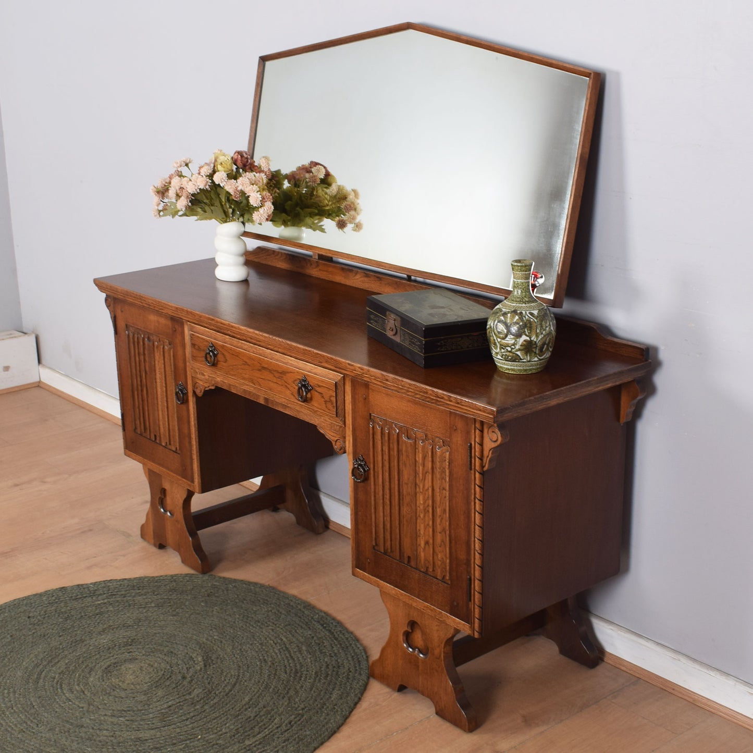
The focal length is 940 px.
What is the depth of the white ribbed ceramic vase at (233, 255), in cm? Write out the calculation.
Edge pixels: (231, 221), (231, 281)
Actual size ≈ 18.6 cm
Size in pixels = 281 − 221 = 60 px
Depth = focal length × actual size / size in pixels = 940 × 18.6 / 60 = 291.4 cm
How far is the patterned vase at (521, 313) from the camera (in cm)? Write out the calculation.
Edge pixels: (521, 258), (520, 373)
Actual size ≈ 25.0 cm
Size in pixels = √((521 − 520)² + (373 − 258)²) = 115 px
Depth = focal length × actual size / size in pixels = 940 × 25.0 / 115 = 204.3 cm
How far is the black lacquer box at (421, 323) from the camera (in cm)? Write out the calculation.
Edge pixels: (367, 327), (490, 313)
Actual size ≈ 28.5 cm
Size in pixels = √((490 − 367)² + (327 − 313)²) = 124 px
Depth = focal length × actual size / size in pixels = 940 × 28.5 / 124 = 216.0 cm
